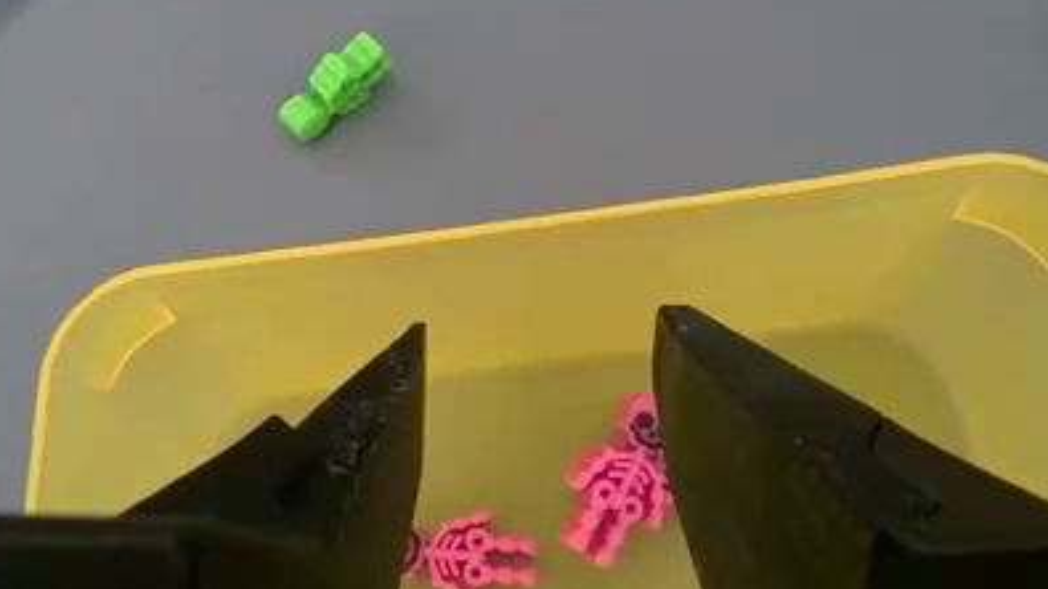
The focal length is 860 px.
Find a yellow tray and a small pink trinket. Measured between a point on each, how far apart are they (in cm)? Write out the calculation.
Yellow tray: pixel (943, 279), depth ~ 17.4 cm
Small pink trinket: pixel (465, 558), depth ~ 17.7 cm
Difference in the image plane ~ 11.3 cm
Depth difference = 17.7 - 17.4 = 0.3 cm
Straight-line distance = sqrt(difference in the image plane**2 + depth difference**2) = sqrt(11.3**2 + 0.3**2) = 11.3 cm
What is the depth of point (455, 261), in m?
0.160
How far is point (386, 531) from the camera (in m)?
0.077
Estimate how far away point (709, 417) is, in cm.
8.5
